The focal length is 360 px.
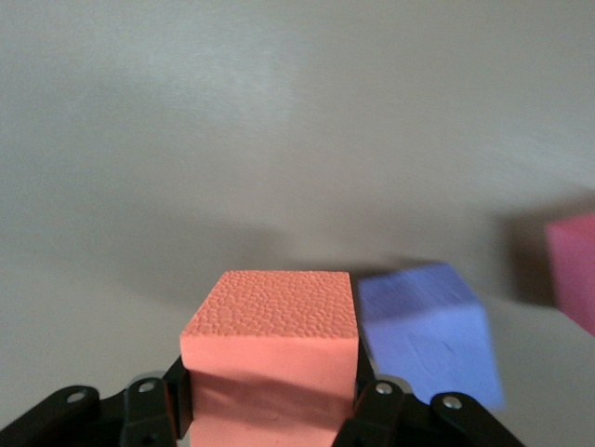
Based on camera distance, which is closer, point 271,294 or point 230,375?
point 230,375

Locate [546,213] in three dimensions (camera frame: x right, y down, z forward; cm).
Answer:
(15.1, -0.8, 22.0)

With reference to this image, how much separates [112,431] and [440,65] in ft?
0.758

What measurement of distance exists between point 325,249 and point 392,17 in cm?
14.5

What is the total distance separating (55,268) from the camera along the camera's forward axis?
26.7cm

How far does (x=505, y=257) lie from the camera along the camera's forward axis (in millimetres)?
229

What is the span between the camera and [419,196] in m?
0.226

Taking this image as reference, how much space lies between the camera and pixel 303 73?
0.219 m

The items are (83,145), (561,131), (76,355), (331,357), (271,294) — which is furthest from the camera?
(76,355)

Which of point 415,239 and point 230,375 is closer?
point 230,375

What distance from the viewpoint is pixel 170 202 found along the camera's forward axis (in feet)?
0.806

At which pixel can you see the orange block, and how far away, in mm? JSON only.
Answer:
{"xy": [272, 350], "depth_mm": 117}

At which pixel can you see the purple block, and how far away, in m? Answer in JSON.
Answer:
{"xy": [429, 331], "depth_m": 0.181}

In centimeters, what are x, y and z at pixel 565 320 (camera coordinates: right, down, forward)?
(17.3, 6.1, 23.3)

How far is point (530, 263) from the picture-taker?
22.8cm

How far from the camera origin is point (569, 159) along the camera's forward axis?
8.35 inches

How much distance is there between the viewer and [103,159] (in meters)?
0.245

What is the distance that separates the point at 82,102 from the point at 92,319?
15.8 cm

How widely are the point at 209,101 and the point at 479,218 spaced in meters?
0.186
